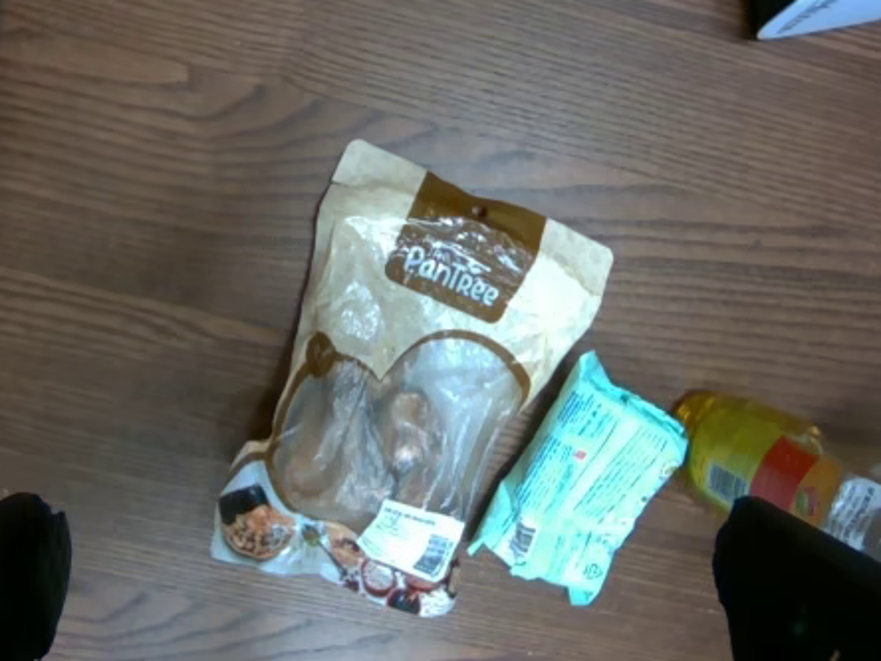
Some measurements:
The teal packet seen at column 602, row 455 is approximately 0.071 metres in width.
